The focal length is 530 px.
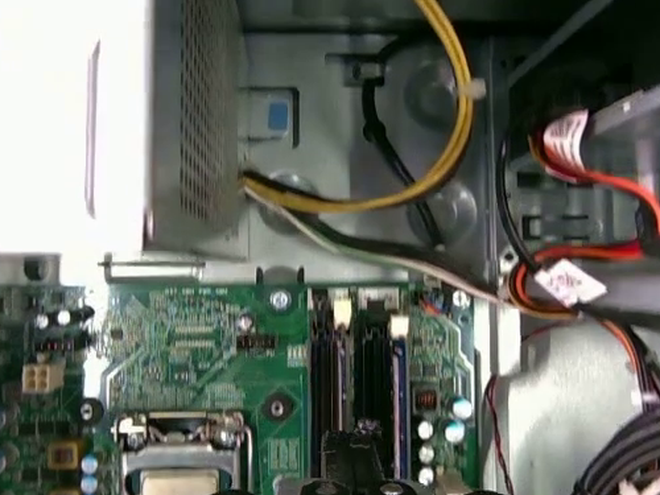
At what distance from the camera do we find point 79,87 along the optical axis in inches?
2.68

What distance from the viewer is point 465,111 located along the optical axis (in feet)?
0.508

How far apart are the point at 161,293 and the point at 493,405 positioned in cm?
14.3

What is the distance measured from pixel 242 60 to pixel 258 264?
0.081 metres

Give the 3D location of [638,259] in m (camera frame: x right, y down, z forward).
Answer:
(0.089, 0.003, 0.152)

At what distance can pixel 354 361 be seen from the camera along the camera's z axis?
0.668 ft

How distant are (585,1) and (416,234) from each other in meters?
0.107

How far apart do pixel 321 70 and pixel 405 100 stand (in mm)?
39

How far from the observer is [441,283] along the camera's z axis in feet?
0.693

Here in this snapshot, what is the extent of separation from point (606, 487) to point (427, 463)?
0.062m

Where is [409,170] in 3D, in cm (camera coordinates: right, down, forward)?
(3.4, -3.3, 22.6)

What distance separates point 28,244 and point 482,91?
0.126 meters

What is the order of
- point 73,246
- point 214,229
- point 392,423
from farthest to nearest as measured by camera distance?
point 392,423, point 214,229, point 73,246

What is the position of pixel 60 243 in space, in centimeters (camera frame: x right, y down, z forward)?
(-3.6, -0.1, 6.8)

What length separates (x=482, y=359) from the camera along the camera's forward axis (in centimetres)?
22.3

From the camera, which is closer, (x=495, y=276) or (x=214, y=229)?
(x=214, y=229)

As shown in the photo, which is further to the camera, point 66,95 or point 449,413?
point 449,413

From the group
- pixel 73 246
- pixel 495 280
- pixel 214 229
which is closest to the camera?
pixel 73 246

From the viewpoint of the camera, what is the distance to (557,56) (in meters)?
0.182

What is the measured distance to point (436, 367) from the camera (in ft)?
0.698

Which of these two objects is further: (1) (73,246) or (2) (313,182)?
(2) (313,182)

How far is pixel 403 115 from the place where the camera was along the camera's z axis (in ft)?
0.748

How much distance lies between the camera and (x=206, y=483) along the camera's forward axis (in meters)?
0.199
